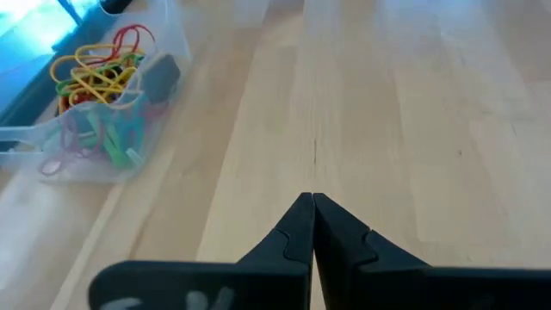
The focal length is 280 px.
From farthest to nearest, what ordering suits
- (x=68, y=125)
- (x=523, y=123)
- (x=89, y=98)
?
(x=89, y=98), (x=523, y=123), (x=68, y=125)

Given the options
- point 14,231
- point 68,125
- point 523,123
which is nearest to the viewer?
point 68,125

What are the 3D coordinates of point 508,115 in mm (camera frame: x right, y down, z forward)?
(172, -32, 206)

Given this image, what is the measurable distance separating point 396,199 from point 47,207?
0.273 metres

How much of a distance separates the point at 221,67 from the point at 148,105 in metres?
0.092

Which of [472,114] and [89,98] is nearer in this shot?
[472,114]

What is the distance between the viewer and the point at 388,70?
253 mm

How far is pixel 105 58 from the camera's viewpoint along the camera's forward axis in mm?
299

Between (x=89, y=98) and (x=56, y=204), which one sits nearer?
(x=56, y=204)

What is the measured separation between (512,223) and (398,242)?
2.65 inches

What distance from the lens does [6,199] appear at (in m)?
0.241

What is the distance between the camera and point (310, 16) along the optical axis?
0.327 metres

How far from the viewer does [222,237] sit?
188 millimetres

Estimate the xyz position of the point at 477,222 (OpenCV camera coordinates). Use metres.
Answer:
(0.120, 0.039, 0.166)

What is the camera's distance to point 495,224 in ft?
0.539

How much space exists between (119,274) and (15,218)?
276 millimetres

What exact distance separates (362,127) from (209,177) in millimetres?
126

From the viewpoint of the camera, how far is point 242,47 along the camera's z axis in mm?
312

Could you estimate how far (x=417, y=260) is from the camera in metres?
0.060

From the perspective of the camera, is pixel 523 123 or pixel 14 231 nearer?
pixel 523 123

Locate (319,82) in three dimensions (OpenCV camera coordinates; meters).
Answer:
(0.039, -0.071, 0.260)

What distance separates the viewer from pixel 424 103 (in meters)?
0.225

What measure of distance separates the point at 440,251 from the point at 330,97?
145 mm
